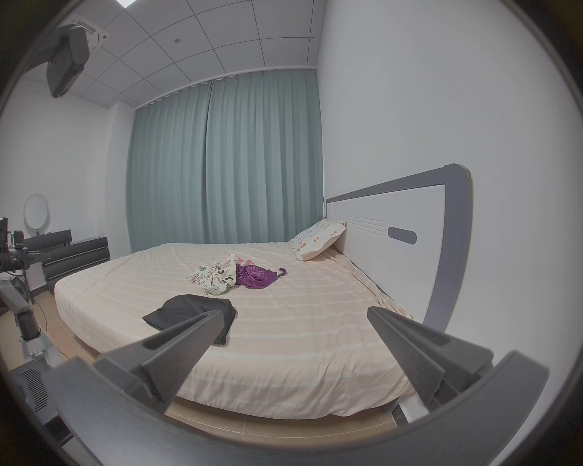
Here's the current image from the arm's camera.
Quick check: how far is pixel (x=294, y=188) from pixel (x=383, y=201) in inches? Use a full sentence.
The 3D distance between pixel (x=294, y=188) and pixel (x=383, y=201) comes to 60.1 inches.

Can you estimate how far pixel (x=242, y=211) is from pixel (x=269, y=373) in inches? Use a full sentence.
The real-world distance between pixel (x=269, y=373) and pixel (x=242, y=211) is approximately 74.9 inches.

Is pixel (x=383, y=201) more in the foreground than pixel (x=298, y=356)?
nope

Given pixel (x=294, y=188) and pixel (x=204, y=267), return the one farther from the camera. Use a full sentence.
Depth comparison of pixel (x=294, y=188) and pixel (x=204, y=267): the farther is pixel (x=294, y=188).

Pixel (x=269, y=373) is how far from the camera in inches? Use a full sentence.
From the lens, pixel (x=269, y=373) is about 11.8 inches away.

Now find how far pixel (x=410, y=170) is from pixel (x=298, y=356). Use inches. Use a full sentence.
The distance separating pixel (x=298, y=356) and pixel (x=410, y=170) is roughly 24.4 inches.

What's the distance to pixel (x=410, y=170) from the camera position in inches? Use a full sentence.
The depth of pixel (x=410, y=170) is 15.6 inches.

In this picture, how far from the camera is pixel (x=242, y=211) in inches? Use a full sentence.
The distance between the lens and pixel (x=242, y=211) is 78.7 inches.

